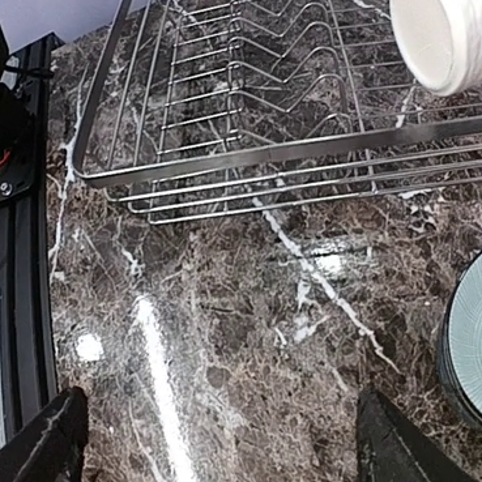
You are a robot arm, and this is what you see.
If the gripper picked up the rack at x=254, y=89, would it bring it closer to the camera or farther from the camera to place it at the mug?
closer
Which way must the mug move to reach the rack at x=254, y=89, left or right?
left
